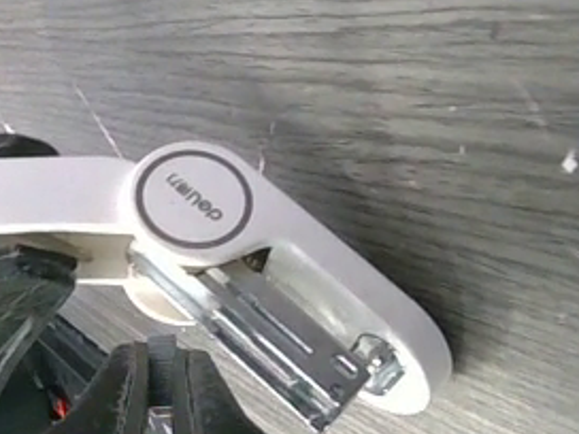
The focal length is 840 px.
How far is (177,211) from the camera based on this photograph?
0.147m

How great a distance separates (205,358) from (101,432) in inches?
1.47

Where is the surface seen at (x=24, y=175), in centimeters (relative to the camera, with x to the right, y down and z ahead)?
(-4.7, -0.8, 14.6)

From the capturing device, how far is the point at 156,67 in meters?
0.203

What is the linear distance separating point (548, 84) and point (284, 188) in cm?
7.3

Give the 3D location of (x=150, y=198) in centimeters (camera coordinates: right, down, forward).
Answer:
(-2.5, -0.3, 14.6)

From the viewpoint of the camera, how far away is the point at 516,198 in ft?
0.417

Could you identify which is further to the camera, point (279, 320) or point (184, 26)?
point (184, 26)

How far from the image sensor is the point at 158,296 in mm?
158

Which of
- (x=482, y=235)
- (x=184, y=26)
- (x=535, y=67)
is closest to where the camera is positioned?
(x=535, y=67)

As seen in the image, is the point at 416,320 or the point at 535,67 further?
the point at 416,320

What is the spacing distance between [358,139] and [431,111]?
0.020 metres

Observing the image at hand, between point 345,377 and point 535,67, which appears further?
point 345,377

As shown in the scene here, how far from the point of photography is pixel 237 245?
0.147 meters

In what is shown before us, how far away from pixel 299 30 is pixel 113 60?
85 millimetres

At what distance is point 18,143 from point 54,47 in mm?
109

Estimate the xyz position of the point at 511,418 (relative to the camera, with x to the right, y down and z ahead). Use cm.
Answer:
(3.8, 3.5, 14.8)

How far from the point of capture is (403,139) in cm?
14.2

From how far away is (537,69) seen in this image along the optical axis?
0.115 m

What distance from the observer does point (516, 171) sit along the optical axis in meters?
0.125

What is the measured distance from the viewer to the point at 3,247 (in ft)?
0.472

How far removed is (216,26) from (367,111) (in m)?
0.045

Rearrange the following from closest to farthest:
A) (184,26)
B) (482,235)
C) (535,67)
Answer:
1. (535,67)
2. (482,235)
3. (184,26)
